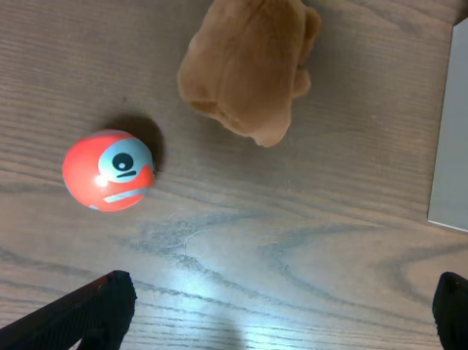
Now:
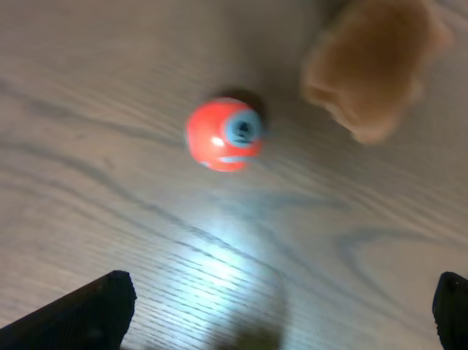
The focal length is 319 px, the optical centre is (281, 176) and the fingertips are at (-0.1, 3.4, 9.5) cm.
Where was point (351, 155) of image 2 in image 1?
[260, 160]
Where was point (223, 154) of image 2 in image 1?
[109, 193]
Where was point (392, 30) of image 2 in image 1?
[253, 26]
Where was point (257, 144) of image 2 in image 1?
[146, 173]
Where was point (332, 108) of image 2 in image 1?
[217, 117]
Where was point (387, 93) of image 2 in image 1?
[266, 92]
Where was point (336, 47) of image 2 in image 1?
[198, 54]
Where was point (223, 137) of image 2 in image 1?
[103, 175]
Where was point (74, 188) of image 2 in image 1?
out of view
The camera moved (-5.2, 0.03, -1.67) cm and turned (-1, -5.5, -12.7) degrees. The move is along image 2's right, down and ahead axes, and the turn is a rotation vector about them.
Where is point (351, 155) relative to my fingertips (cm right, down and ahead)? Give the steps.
Same point in image 1: (260, 160)
Lens distortion: small
Corrected for the turn = (260, 160) rotated by (1, 5.5, 12.7) degrees = (295, 154)
Disparity in x = 295 − 351 = -56 px
Pixels from centre = 295 − 281 = 14 px
Depth = (focal length × move right − pixels from centre × move ahead) ÷ disparity = (319 × (-5.2) − 14 × (-1.67)) ÷ (-56) = (-1658.8 − (-23.38)) ÷ (-56) = -1635.42 ÷ (-56) = 29.2 cm
Right of the camera = (x − centre x) × depth ÷ focal length = (351 − 281) × 29.2 ÷ 319 = 6.4 cm
Down from the camera = (y − centre y) × depth ÷ focal length = (155 − 176) × 29.2 ÷ 319 = -1.9 cm
From the fingertips = (right, down, depth) − fingertips = (6.4, -1.9, 29.2) − (-0.1, 3.4, 9.5) = (6.5, -5.3, 19.7) cm
Between the fingers? no
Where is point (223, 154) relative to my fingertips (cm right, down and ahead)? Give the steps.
Same point in image 1: (109, 193)
Lens distortion: small
Corrected for the turn = (109, 193) rotated by (1, 5.5, 12.7) degrees = (147, 154)
Disparity in x = 147 − 223 = -76 px
Pixels from centre = 147 − 281 = -134 px
Depth = (focal length × move right − pixels from centre × move ahead) ÷ disparity = (319 × (-5.2) − (-134) × (-1.67)) ÷ (-76) = (-1658.8 − 223.78) ÷ (-76) = -1882.58 ÷ (-76) = 24.8 cm
Right of the camera = (x − centre x) × depth ÷ focal length = (223 − 281) × 24.8 ÷ 319 = -4.5 cm
Down from the camera = (y − centre y) × depth ÷ focal length = (154 − 176) × 24.8 ÷ 319 = -1.7 cm
From the fingertips = (right, down, depth) − fingertips = (-4.5, -1.7, 24.8) − (-0.1, 3.4, 9.5) = (-4.4, -5.1, 15.3) cm
Between the fingers? no
